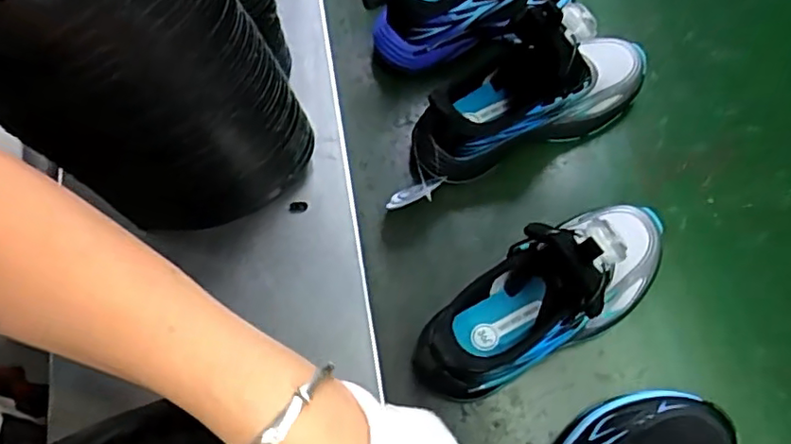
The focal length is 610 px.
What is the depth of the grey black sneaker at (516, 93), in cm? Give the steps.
Opposite edges: (386, 208), (595, 19)
True size across the line of sight ≈ 22.0 cm
Size in pixels = sqrt((595 - 386)^2 + (208 - 19)^2) = 282 px
Distance from the camera = focal length * true size / size in pixels = 610 * 22.0 / 282 = 47.6 cm
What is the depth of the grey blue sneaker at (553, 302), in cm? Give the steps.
Opposite edges: (411, 363), (663, 224)
True size across the line of sight ≈ 20.4 cm
Size in pixels = sqrt((663 - 411)^2 + (363 - 224)^2) = 288 px
Distance from the camera = focal length * true size / size in pixels = 610 * 20.4 / 288 = 43.2 cm
